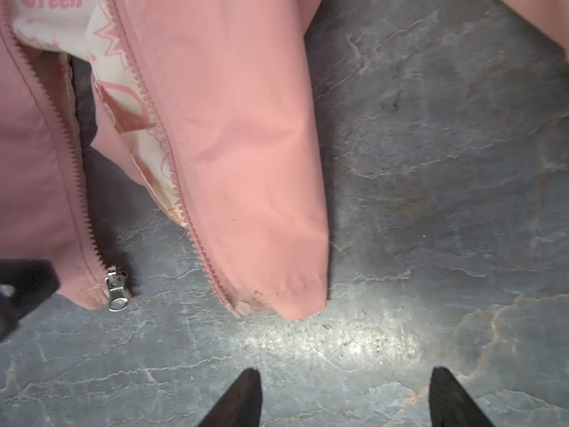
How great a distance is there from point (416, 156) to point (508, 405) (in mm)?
137

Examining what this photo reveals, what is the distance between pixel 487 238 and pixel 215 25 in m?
0.172

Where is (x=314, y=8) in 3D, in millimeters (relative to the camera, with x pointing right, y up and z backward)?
(18, 106, -166)

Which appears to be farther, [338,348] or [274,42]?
[338,348]

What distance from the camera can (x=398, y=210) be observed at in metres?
0.162

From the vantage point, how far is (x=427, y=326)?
0.157 metres

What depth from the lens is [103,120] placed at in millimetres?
198

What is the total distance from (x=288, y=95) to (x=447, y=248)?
11.3 cm

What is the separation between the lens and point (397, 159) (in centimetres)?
16.1

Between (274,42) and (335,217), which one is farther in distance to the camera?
(335,217)

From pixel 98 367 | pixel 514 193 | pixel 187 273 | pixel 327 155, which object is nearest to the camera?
pixel 514 193

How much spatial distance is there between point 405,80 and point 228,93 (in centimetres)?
9.5

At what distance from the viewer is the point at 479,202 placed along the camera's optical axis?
144 millimetres

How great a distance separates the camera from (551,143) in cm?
12.9

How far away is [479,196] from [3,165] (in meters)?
0.294

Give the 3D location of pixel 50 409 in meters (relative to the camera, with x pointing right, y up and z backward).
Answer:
(-0.179, -0.146, -0.279)

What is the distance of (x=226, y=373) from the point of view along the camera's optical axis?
0.212 m

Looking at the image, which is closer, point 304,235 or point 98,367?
point 304,235

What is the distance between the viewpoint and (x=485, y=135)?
0.141 meters

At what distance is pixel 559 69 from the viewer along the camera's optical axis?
0.414 feet

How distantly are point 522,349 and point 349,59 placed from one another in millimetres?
179

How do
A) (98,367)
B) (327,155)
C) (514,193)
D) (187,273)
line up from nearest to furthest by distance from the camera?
(514,193), (327,155), (187,273), (98,367)

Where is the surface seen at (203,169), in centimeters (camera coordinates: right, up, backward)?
(-4.1, 2.2, -17.4)
